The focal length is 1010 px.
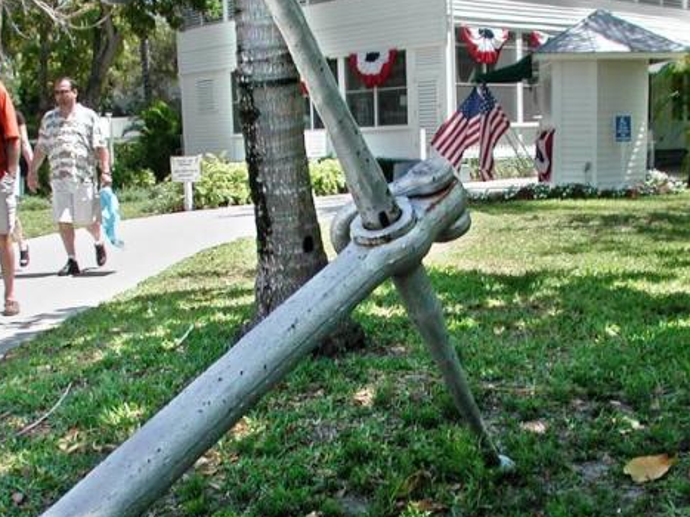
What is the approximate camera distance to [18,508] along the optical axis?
136 inches

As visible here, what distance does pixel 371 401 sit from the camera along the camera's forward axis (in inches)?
172

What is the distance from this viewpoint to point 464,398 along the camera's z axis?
3.04 meters

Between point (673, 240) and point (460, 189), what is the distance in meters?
7.44

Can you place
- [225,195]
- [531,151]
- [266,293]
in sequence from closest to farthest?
[266,293] < [225,195] < [531,151]

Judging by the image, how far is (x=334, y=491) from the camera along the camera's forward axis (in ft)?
11.4

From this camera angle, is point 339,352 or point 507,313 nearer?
point 339,352

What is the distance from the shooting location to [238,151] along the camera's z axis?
24.1 meters

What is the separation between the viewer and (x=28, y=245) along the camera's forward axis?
11300 millimetres

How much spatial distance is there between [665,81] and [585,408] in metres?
17.7

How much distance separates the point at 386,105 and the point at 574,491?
19684mm

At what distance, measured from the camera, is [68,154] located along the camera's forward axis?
27.2 ft

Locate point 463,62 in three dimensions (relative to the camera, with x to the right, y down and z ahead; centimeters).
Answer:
(256, -422, 2212)

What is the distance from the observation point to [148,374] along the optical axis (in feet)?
16.6

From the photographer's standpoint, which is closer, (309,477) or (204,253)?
(309,477)

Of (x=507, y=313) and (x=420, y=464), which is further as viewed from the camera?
(x=507, y=313)

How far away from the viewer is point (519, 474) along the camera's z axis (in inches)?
136

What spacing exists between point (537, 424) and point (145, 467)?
91.4 inches

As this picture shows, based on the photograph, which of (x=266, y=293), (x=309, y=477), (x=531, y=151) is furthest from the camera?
(x=531, y=151)

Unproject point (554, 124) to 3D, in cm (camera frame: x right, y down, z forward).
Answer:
(340, -215, 1653)

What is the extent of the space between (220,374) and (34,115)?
34.7 meters

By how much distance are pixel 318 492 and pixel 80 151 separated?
18.4 ft

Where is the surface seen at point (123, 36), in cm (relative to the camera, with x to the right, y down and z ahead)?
(-580, -579, 2671)
